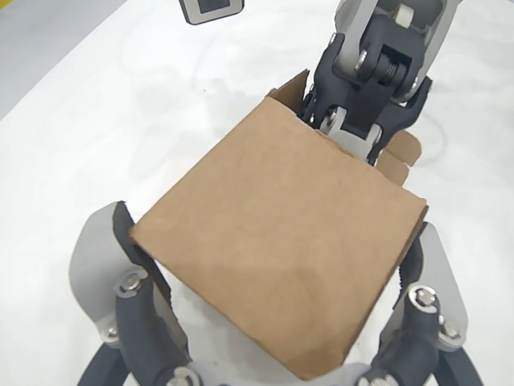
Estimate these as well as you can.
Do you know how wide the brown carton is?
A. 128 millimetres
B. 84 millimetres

B.

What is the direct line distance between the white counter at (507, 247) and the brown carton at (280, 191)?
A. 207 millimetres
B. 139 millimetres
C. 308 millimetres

A.

